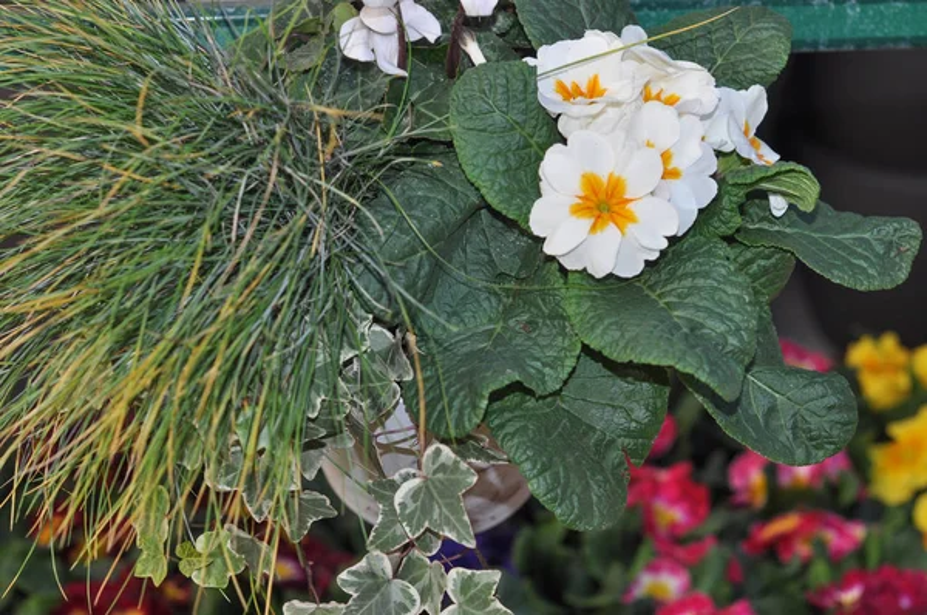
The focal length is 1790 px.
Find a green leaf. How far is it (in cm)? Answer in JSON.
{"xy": [674, 314], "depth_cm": 66.6}
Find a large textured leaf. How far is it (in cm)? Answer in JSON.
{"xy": [490, 325], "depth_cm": 68.5}
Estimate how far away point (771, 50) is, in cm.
74.2
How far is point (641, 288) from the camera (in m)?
0.69
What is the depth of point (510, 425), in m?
0.68
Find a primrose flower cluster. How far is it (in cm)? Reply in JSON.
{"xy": [634, 147], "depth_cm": 66.3}
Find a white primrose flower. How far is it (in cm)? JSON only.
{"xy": [603, 206], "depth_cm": 66.7}
